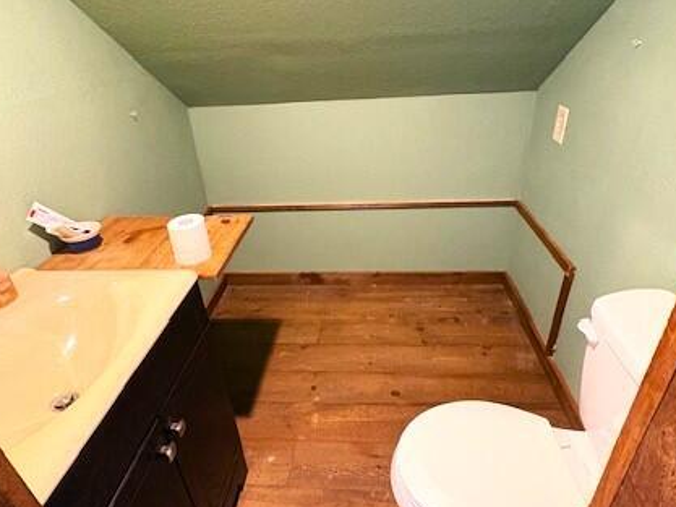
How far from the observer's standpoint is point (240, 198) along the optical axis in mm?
2337

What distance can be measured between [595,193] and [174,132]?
1831 millimetres

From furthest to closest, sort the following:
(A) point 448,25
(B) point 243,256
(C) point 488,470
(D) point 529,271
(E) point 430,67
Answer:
(B) point 243,256, (D) point 529,271, (E) point 430,67, (A) point 448,25, (C) point 488,470

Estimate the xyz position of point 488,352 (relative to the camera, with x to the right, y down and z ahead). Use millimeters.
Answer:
(724, 477, 1925)

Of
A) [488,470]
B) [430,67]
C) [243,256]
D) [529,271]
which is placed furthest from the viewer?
[243,256]

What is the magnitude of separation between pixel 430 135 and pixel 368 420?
54.9 inches

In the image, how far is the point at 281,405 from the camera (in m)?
1.73

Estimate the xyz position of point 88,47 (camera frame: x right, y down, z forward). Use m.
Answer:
(-0.86, -0.71, 1.38)

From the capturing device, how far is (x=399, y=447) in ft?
3.37

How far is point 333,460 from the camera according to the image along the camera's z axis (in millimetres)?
1483

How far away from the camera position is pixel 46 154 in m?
1.21

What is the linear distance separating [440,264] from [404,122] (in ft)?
2.85

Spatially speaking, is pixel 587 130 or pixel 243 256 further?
pixel 243 256

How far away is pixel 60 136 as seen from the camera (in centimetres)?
127

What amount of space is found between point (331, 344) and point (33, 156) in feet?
4.73

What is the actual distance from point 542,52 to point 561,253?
790 millimetres

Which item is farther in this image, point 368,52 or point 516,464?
point 368,52

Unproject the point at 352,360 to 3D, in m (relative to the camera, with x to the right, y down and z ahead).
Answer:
(0.07, 0.52, 1.94)

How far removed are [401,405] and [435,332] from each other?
0.51 m

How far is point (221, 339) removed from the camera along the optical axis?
7.09 ft

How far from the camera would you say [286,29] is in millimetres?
1420

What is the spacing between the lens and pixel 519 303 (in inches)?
83.8

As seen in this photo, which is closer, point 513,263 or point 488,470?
point 488,470
